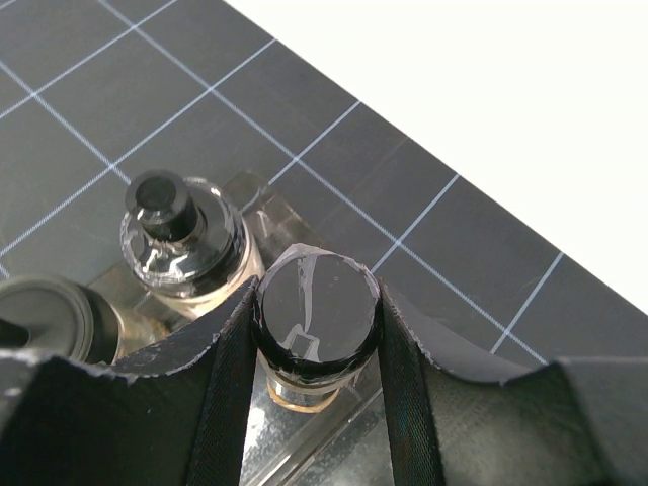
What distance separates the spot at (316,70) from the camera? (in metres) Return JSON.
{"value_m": 0.36}
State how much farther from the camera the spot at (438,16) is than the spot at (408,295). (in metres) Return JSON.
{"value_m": 0.09}
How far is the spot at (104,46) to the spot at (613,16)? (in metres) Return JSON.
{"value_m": 0.51}
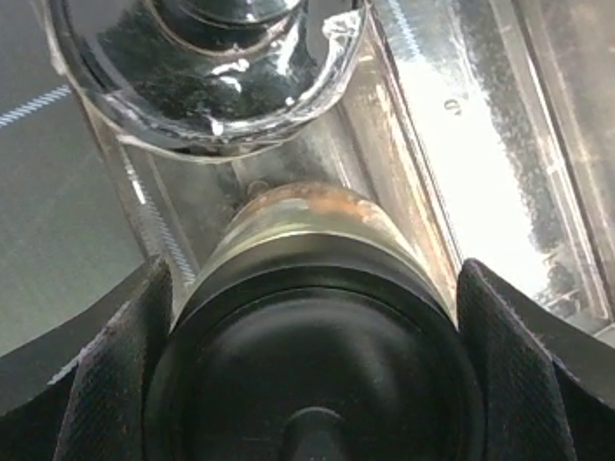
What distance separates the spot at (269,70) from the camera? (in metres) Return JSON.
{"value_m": 0.12}
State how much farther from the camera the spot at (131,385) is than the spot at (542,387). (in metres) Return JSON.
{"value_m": 0.02}
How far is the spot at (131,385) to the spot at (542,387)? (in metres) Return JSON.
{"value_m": 0.06}
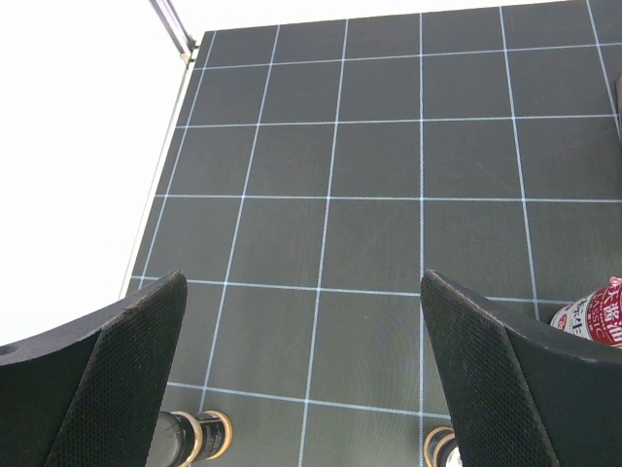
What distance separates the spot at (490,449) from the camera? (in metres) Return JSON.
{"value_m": 0.10}
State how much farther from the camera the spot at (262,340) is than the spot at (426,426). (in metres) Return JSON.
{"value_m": 0.06}
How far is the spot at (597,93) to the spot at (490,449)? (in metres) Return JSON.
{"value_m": 0.49}
